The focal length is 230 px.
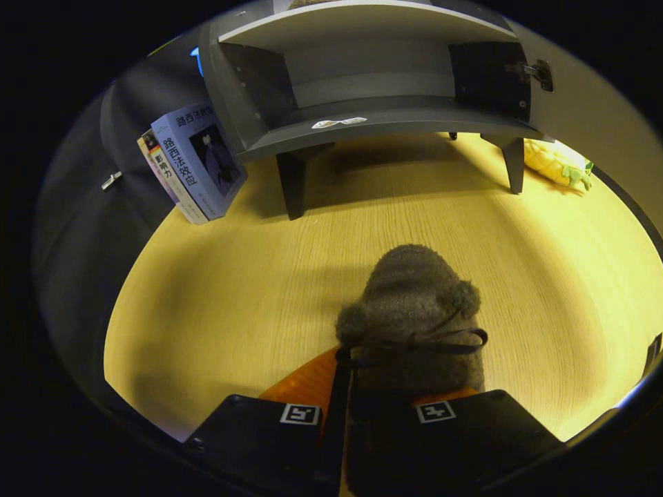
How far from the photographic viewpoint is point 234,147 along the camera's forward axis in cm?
20.1

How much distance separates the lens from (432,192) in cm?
28.5

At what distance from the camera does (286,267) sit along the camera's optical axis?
0.250 meters

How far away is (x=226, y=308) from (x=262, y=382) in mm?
104

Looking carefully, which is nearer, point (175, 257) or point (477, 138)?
point (175, 257)

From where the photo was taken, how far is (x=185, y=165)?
271 mm

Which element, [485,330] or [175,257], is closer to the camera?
[485,330]

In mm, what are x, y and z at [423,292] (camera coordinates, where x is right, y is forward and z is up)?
(52, 119, -29)

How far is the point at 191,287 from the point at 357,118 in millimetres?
319

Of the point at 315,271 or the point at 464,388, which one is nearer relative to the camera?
the point at 464,388

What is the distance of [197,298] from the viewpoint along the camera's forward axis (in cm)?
24.9

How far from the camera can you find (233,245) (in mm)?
307

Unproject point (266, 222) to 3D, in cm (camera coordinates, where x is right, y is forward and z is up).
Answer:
(-9.6, 32.5, 4.4)

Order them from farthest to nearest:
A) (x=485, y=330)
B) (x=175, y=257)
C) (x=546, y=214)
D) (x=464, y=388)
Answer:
1. (x=175, y=257)
2. (x=546, y=214)
3. (x=485, y=330)
4. (x=464, y=388)

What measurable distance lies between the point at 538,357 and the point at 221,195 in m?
0.508

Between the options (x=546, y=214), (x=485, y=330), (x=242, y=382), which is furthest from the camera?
(x=546, y=214)

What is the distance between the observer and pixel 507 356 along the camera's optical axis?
0.120 metres

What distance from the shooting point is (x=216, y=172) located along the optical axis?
35.7cm

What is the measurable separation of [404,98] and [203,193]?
403 mm

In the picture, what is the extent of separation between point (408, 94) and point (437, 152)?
0.594 feet

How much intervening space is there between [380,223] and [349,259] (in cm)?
6.6

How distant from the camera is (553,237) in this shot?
17.8 centimetres

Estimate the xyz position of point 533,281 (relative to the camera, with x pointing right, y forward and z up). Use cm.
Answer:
(19.7, 15.5, -3.6)
